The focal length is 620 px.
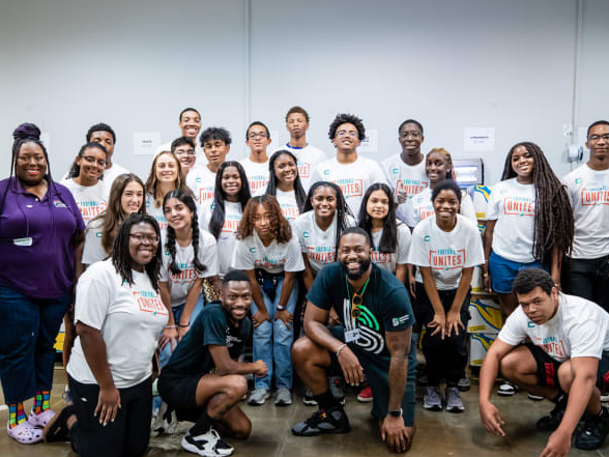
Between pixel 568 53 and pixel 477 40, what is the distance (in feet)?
2.68

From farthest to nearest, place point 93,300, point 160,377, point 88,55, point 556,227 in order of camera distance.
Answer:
point 88,55
point 556,227
point 160,377
point 93,300

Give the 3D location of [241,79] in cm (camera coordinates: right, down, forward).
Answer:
(-60, -143, 607)

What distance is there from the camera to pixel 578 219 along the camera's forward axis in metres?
4.03

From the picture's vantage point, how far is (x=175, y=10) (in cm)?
615

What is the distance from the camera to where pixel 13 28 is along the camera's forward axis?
634 cm

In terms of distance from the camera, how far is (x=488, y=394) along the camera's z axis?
2933mm

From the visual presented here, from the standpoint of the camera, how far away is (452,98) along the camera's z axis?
5899mm

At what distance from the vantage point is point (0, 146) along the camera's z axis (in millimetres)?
6426

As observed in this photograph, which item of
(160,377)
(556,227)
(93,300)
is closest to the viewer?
(93,300)

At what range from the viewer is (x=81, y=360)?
9.42 ft

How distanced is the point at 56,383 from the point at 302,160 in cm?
240

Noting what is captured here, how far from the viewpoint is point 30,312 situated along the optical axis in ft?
10.5

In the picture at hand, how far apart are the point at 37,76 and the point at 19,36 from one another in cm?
43

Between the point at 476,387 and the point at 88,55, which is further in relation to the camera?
the point at 88,55

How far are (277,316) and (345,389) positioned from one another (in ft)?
2.60

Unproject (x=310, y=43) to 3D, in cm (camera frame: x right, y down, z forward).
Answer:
(5, -175, 599)

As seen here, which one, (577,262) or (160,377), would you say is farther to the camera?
(577,262)

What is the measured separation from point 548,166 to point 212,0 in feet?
12.2

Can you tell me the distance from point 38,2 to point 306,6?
268 centimetres

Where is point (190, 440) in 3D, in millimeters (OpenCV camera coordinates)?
(-582, 1080, 3128)

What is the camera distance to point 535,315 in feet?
9.75
